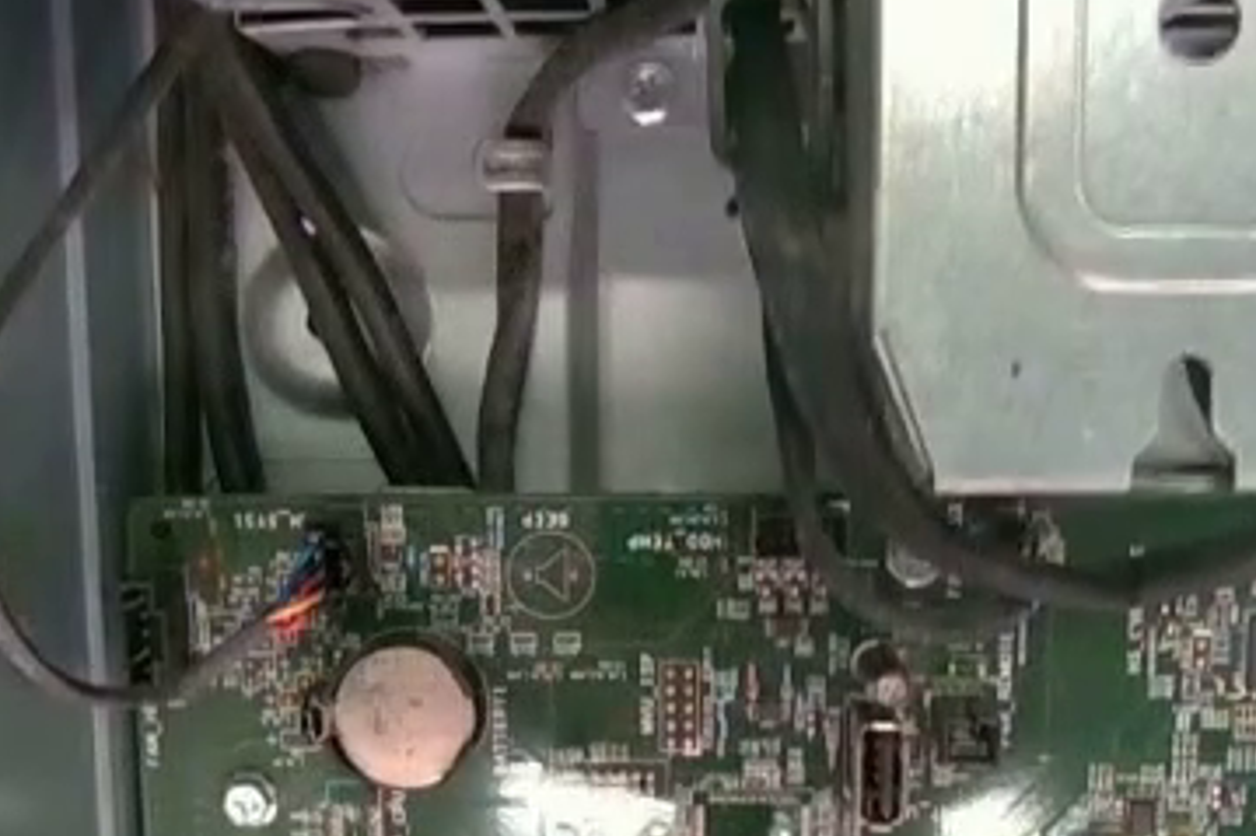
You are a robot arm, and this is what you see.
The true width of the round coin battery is 2 centimeters.
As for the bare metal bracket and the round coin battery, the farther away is the round coin battery.
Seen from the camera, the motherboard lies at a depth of 20 centimeters.
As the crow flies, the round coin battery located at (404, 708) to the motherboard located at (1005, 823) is 9 centimeters.
